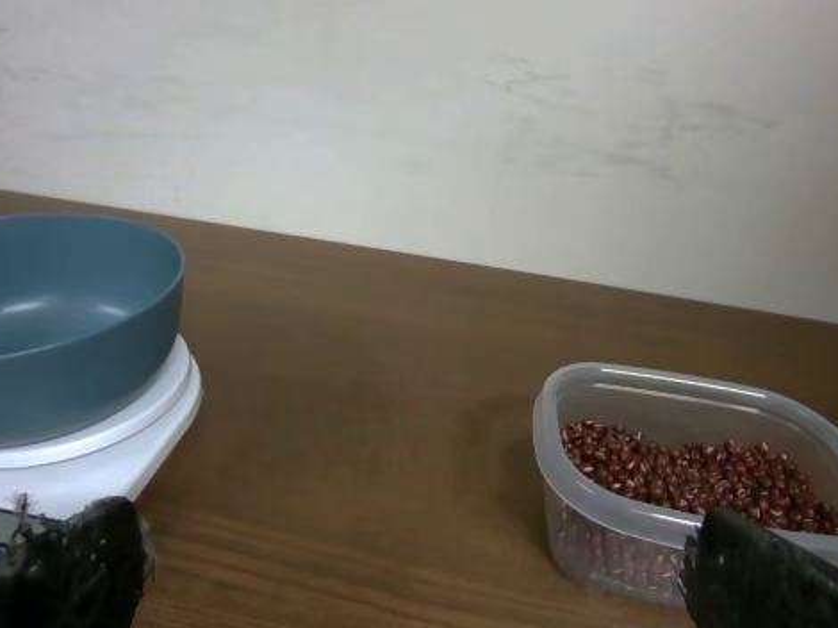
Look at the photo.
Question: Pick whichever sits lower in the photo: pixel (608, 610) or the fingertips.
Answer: Pixel (608, 610).

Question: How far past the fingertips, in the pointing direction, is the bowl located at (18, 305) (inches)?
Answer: Around 10.0 in.

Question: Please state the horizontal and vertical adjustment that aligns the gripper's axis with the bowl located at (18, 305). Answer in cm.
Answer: 25.4 cm to the left, 6.9 cm down.

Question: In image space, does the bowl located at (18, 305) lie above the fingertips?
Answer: Yes.

